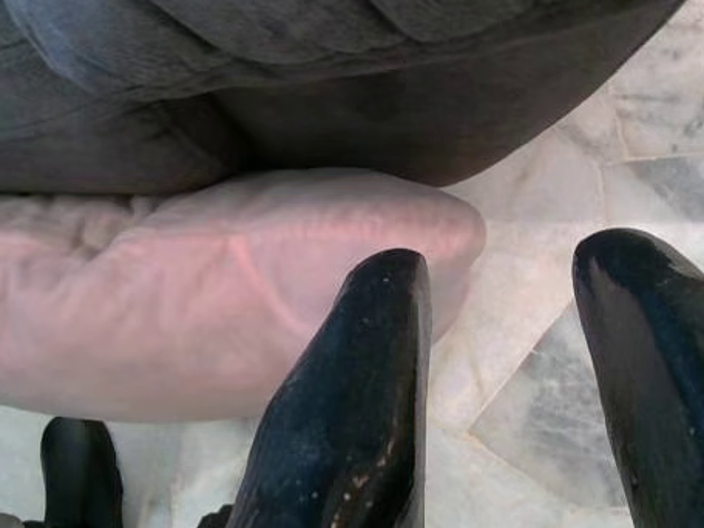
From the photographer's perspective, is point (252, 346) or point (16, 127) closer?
point (16, 127)

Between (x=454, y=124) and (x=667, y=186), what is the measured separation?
0.444 m

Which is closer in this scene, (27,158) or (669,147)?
(27,158)

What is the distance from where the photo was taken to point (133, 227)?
377 millimetres

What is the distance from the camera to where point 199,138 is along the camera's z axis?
35.4cm

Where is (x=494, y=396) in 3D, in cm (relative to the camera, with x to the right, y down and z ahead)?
(15.3, 14.0, 66.0)

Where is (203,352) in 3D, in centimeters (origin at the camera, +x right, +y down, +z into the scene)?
(-9.1, 5.4, 39.9)

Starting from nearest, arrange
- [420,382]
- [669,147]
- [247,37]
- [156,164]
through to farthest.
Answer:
[420,382] < [247,37] < [156,164] < [669,147]

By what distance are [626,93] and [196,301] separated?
533 millimetres

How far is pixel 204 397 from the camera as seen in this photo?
433mm

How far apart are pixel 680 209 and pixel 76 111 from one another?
60.1cm

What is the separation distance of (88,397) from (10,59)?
0.223 m

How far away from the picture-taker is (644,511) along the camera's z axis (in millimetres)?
72

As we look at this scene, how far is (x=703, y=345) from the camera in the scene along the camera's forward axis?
0.203 feet

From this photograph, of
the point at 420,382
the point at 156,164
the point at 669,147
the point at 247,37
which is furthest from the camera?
the point at 669,147

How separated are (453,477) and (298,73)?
563 millimetres

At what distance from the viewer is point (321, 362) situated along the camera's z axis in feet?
0.220

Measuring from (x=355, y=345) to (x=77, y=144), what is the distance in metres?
0.296

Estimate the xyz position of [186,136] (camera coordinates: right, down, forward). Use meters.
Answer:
(-0.090, -0.070, 0.345)

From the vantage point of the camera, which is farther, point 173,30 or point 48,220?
point 48,220

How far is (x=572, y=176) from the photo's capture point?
664 millimetres

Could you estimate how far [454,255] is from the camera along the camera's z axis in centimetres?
35.4

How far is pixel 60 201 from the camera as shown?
40.0 cm
